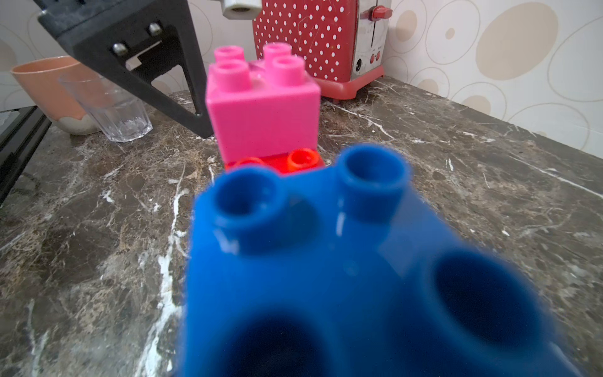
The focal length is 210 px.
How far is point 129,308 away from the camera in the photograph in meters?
0.165

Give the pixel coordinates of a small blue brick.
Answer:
(326, 261)

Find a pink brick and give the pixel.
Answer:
(261,114)

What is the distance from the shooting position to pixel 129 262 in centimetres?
19.2

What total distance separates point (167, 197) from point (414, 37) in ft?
1.924

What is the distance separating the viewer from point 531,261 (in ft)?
0.615

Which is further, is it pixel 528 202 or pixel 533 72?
pixel 533 72

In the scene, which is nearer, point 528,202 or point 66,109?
point 528,202

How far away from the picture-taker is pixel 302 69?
0.070m

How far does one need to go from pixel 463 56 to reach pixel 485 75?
2.23 inches

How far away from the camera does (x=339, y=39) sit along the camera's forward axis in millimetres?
353

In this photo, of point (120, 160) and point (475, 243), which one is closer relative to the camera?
point (475, 243)

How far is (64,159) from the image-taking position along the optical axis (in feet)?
1.013

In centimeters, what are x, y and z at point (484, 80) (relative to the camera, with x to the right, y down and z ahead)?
(35.9, -19.5, 41.1)

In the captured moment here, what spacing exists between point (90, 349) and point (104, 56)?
7.07 inches

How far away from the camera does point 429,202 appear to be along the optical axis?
0.781 ft

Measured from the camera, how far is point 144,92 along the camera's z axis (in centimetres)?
12.8

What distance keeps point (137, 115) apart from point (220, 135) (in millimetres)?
360

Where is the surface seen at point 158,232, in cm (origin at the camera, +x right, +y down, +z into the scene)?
(-14.5, 4.2, 21.5)
